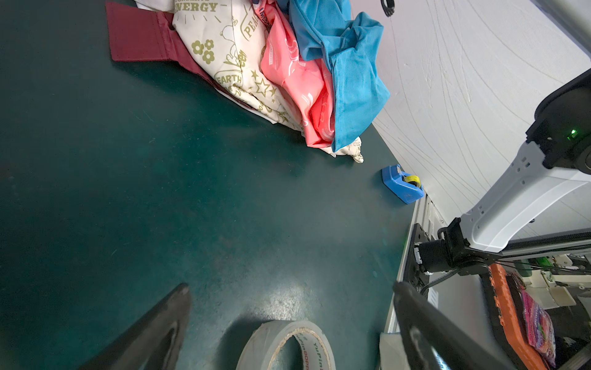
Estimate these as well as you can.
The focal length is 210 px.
[request] For the fingers to point straight at the maroon cloth seen at (136, 35), how much horizontal and vertical travel is needed? Reply in plain English.
[reply] About 7.7 in to the left and 4.9 in up.
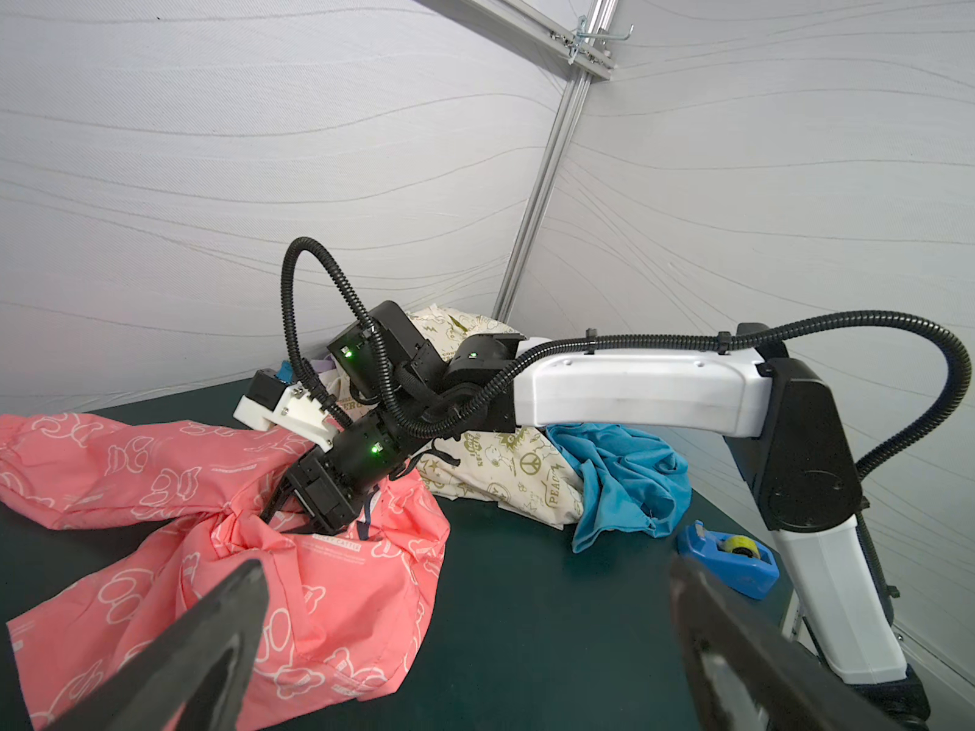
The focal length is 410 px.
[request] For the fingers to point straight at the cloth seen at (331, 608), how much horizontal and vertical travel is needed? Reply in plain English.
[reply] About 3.7 in to the left and 7.5 in down.
